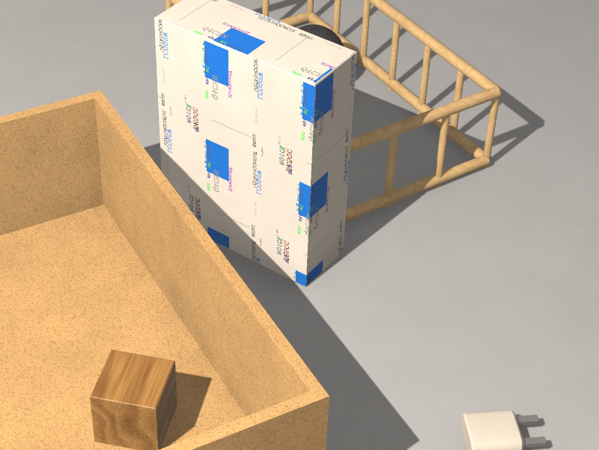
how far away is the block seen at (134,400) from the camera in this shot
Report lengths in inches. Answer: 36.7 in
What is the depth value of the surface at (17,186), in inches? Answer: 44.2 in
Please compute the straight-line distance between the plug seen at (498,430) and the box seen at (257,132). Report lengths in inches. Answer: 11.9 in
The box seen at (257,132) is less than 30 in from camera, true? Return a boolean. Answer: false
